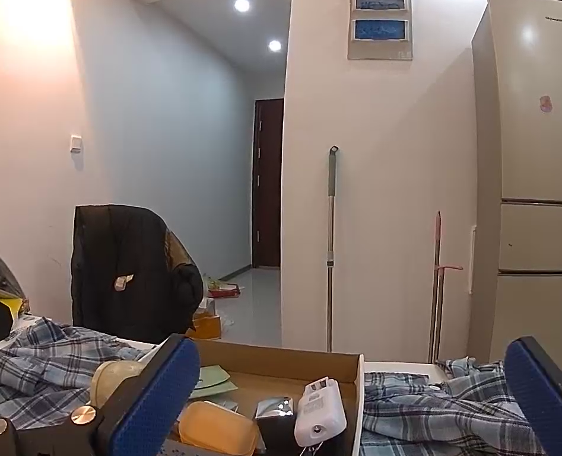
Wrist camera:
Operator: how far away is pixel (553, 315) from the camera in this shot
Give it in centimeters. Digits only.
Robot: 100.7
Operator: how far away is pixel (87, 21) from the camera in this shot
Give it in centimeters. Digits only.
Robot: 179.7
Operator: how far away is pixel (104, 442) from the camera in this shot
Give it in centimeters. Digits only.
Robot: 6.5
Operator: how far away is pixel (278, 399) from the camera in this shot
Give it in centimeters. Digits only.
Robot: 28.6
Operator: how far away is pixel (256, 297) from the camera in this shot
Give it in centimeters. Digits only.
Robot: 334.3
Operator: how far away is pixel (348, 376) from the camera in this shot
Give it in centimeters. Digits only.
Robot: 38.6
